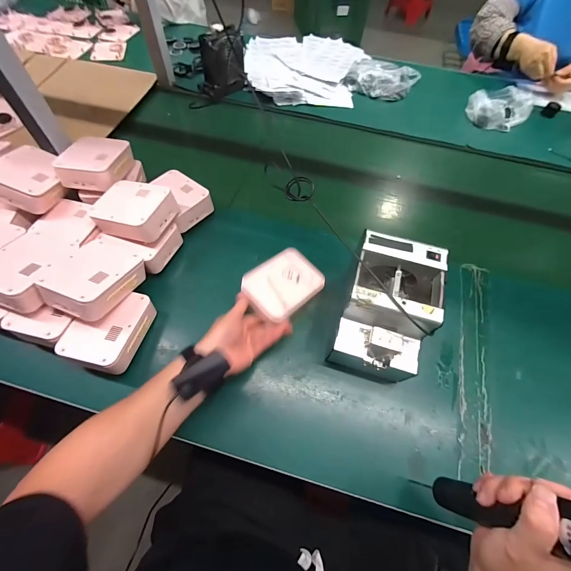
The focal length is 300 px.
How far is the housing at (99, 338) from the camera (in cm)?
48.3
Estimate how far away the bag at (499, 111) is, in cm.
88.7
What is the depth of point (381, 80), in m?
0.885
